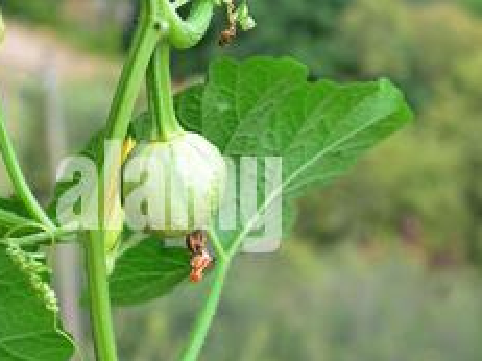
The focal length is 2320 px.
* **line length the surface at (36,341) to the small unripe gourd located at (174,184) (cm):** 26
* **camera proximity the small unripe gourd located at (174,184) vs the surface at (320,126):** small unripe gourd located at (174,184)
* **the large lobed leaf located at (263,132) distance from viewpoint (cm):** 116
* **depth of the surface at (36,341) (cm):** 117
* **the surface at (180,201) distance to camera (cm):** 94
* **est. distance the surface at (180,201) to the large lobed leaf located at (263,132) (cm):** 23
